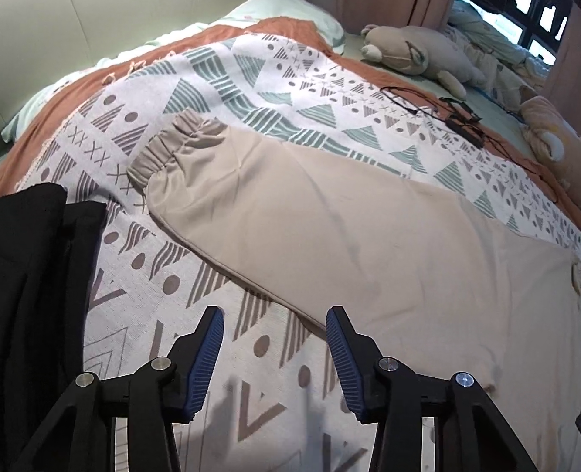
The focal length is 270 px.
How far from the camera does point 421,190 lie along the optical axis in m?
0.345

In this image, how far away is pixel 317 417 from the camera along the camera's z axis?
0.163 metres

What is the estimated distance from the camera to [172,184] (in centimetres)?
25.7

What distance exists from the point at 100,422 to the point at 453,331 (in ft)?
0.943

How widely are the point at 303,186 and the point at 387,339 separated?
0.187m

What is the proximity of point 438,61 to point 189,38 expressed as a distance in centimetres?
81.6

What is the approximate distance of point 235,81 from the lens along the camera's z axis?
0.377 metres

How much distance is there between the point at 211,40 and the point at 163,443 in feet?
1.868

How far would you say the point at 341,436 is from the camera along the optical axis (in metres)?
0.155

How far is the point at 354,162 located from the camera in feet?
1.159

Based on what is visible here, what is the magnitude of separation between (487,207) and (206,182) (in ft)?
1.415

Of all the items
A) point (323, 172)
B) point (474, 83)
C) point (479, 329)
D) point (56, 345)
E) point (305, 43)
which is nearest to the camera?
point (56, 345)

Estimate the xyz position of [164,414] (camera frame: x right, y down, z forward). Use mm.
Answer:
(-33, 47, 53)

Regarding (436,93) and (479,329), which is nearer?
(479,329)

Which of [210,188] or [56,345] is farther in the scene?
[210,188]

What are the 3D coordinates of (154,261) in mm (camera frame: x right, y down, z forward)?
(-120, 22, 215)

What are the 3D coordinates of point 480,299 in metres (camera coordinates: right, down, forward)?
(0.231, 0.073, 0.258)

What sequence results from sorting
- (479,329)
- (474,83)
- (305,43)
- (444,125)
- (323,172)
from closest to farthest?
(479,329) < (323,172) < (444,125) < (305,43) < (474,83)

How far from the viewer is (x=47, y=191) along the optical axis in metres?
0.161

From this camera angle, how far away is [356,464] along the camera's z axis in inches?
5.54

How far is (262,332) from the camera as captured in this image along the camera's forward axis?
7.65 inches

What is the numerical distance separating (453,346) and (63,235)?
15.34 inches
